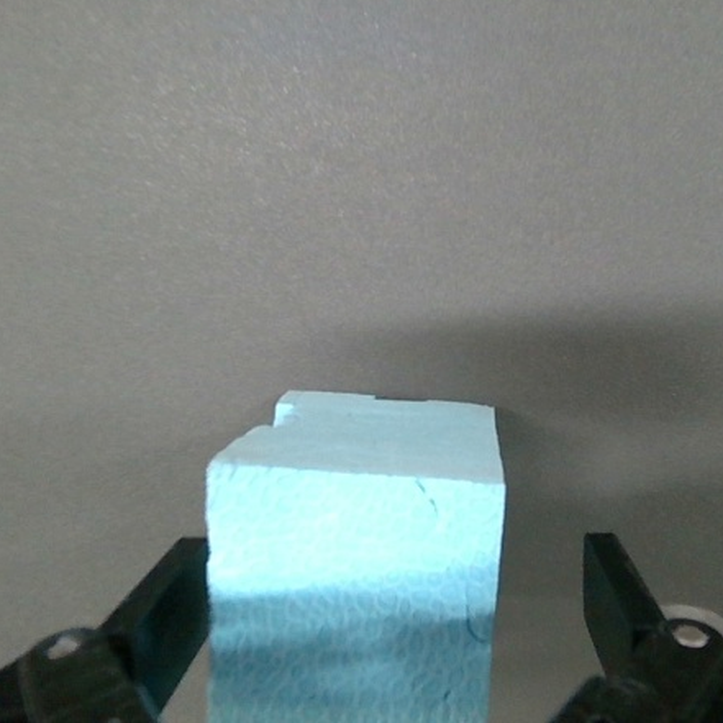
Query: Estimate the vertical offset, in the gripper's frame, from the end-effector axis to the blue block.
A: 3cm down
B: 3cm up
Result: B
